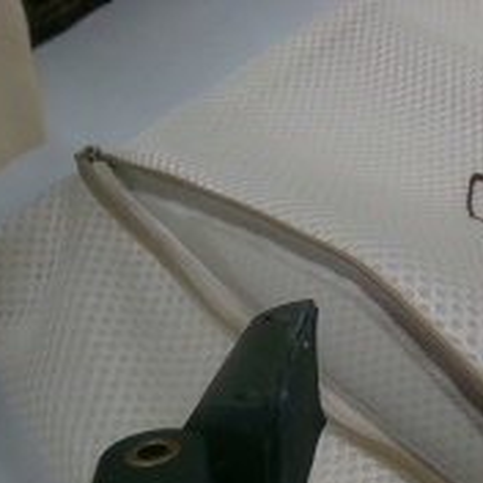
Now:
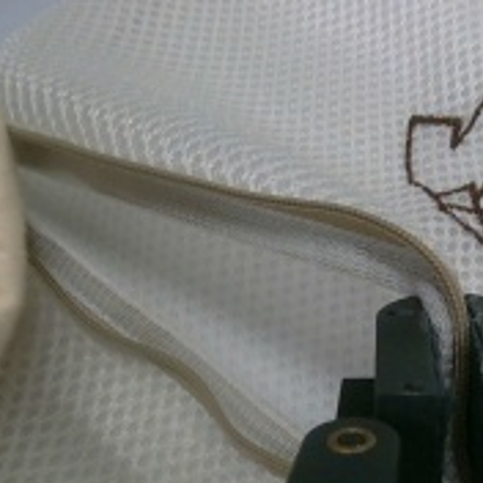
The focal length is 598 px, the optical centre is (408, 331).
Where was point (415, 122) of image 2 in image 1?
[475, 178]
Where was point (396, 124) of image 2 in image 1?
[460, 180]
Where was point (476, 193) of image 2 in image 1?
out of view
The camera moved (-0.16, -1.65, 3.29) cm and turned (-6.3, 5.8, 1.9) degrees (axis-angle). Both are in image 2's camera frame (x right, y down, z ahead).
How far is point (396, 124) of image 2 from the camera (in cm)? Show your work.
Match in image 1: (460, 180)
Lens distortion: small
Without the rotation = (460, 180) rotated by (6.3, -5.8, -1.9) degrees = (394, 108)
Shift in y = 108 - 124 = -16 px
Pixels from centre = 108 - 331 = -223 px
Depth = (focal length × move down - pixels from centre × move ahead) / shift = (598 × (-1.65) - (-223) × 3.29) / (-16) = (-986.7 - (-733.67)) / (-16) = -253.03 / (-16) = 15.8 cm
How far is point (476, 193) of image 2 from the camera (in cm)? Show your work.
Match in image 1: out of view, so can't triangulate
Estimated depth ≈ 15.4 cm
